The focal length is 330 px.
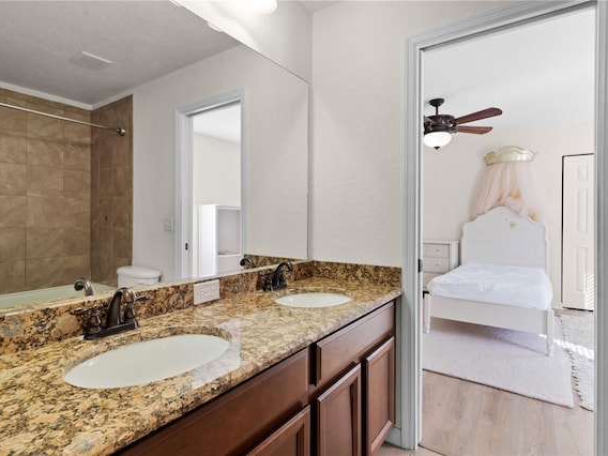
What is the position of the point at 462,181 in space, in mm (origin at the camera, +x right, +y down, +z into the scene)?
(2461, -720, 5145)

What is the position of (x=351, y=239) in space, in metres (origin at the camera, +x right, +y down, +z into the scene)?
(0.29, 0.07, 2.01)

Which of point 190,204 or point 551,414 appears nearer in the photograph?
point 190,204

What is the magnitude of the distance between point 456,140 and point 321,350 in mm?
4952

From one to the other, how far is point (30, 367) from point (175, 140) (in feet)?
2.97

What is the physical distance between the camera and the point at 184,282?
4.49ft

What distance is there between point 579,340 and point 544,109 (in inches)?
104

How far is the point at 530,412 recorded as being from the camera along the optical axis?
2.12 m

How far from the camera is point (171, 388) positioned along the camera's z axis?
0.71 m

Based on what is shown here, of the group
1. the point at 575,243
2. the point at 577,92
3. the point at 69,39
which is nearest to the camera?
the point at 69,39

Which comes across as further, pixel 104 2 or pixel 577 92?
pixel 577 92

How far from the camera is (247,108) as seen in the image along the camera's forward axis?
1819 millimetres

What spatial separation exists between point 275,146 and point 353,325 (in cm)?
117

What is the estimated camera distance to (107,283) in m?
1.13

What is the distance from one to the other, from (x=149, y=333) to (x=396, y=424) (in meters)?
1.47

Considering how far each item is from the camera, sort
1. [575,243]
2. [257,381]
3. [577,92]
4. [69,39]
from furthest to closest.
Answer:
[575,243] > [577,92] > [69,39] > [257,381]

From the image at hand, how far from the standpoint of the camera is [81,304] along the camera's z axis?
40.6 inches

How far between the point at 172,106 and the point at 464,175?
4.82m

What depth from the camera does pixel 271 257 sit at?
198 cm

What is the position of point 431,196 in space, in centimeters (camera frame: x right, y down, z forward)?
(207, -51, 538)

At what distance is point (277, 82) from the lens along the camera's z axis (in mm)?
1963

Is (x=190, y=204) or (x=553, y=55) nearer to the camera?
(x=190, y=204)

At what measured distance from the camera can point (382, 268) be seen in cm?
189
